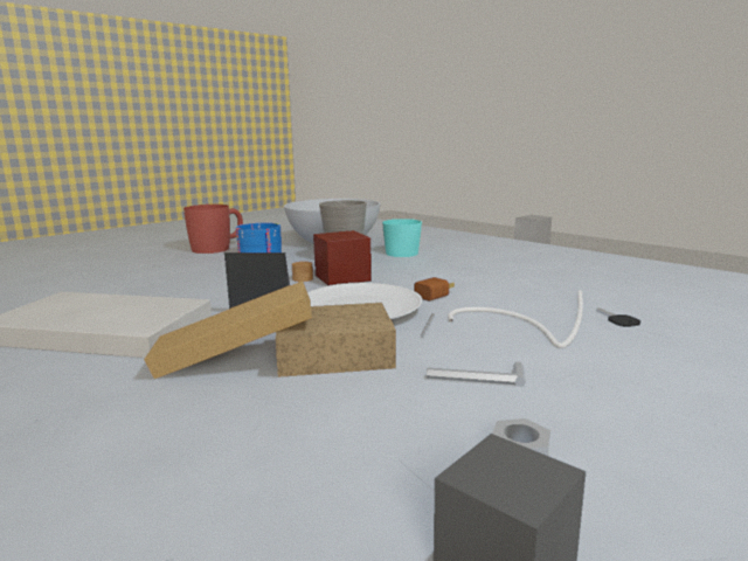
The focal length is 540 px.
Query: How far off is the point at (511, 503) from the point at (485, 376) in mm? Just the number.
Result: 206
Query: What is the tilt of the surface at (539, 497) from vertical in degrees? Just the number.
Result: 90
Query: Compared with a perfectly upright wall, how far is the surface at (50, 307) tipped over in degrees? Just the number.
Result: 90
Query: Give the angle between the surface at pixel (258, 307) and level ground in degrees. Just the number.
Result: 18
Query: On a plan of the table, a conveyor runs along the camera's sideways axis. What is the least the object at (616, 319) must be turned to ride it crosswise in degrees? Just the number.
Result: 17
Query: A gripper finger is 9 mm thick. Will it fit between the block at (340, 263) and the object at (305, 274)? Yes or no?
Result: No
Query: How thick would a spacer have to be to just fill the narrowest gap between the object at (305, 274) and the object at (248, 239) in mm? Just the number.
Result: 135
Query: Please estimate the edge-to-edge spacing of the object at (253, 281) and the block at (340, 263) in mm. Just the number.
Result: 90
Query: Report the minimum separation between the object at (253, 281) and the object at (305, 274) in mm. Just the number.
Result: 110
